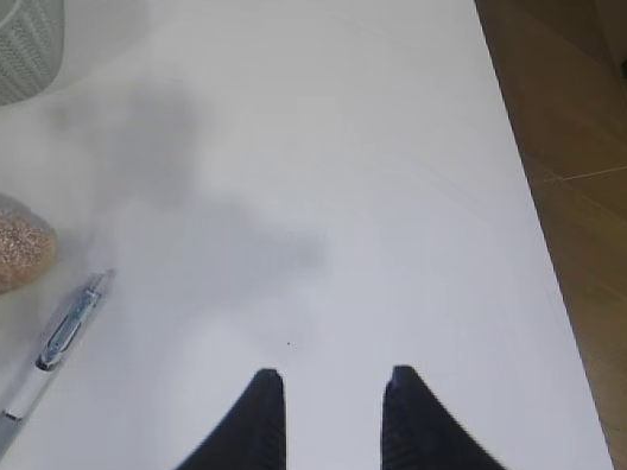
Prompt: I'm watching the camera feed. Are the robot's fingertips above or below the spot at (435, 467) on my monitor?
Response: In the frame, the robot's fingertips are above the spot at (435, 467).

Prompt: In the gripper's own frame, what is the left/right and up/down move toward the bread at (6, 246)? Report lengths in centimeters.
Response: Move the gripper 17.6 cm to the left and 5.3 cm down.

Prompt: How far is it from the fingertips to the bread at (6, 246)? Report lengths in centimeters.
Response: Around 27.4 cm to the bread at (6, 246).

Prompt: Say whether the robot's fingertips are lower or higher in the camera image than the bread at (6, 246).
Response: The robot's fingertips are lower in the camera image.

